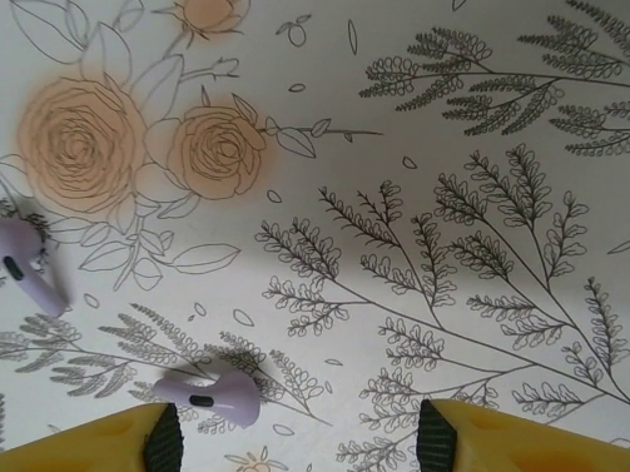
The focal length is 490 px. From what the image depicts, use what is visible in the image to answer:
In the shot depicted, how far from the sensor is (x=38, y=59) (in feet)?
0.45

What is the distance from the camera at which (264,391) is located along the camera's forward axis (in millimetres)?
146

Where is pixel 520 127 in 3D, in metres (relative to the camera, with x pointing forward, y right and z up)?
(0.128, 0.053, 0.028)

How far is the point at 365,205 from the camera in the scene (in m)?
0.14

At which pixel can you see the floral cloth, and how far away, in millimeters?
(479, 188), 131 millimeters

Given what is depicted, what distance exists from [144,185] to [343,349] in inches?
2.93

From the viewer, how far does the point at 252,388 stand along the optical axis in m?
0.14

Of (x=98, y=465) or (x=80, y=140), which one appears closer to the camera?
(x=98, y=465)

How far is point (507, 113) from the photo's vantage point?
0.418 ft

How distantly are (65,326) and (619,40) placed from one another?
173mm

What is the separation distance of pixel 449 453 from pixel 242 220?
8.3 centimetres

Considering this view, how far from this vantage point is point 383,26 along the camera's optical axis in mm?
127

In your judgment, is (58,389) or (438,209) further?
(58,389)

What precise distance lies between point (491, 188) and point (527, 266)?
0.92 inches

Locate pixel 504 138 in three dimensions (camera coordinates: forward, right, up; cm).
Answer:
(12.8, 4.9, 2.5)

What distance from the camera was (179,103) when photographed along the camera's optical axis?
0.14m

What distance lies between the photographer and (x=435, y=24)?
0.13 m
